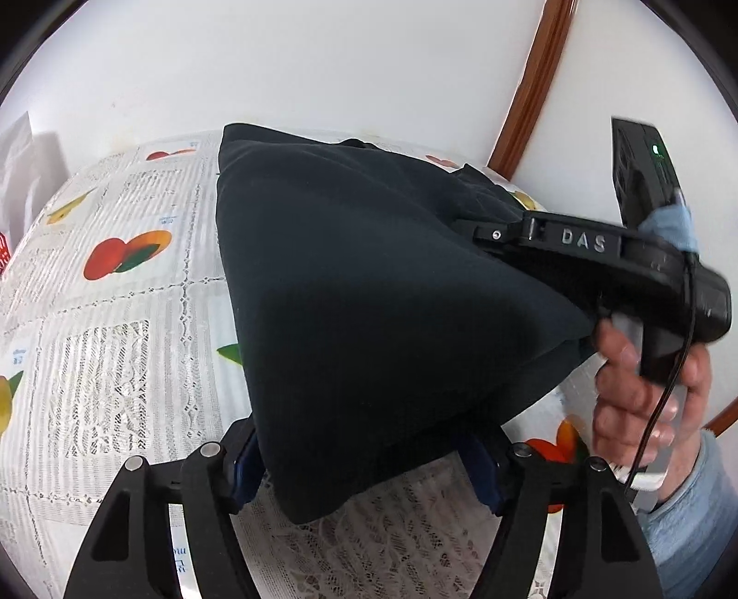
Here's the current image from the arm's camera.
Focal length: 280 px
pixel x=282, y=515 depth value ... 9.1 cm
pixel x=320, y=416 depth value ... 7.7 cm
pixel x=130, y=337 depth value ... 12.1 cm
